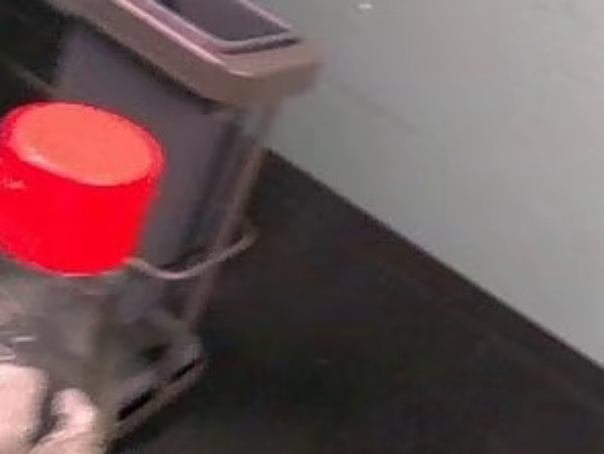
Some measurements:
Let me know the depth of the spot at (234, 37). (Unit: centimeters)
Along the camera's viewing axis, the spot at (234, 37) is 29.4 centimeters out.
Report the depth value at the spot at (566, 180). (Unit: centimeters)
From where the picture was taken, the spot at (566, 180) is about 77.1 centimeters away.
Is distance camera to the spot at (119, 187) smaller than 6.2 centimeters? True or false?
false
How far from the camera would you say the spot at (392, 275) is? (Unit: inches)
The spot at (392, 275) sits 19.7 inches from the camera.
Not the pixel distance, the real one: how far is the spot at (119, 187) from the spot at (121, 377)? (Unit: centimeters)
Going straight from the spot at (119, 187) to the spot at (121, 377) covers 19.8 centimeters.
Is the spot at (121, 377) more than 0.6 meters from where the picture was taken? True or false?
false
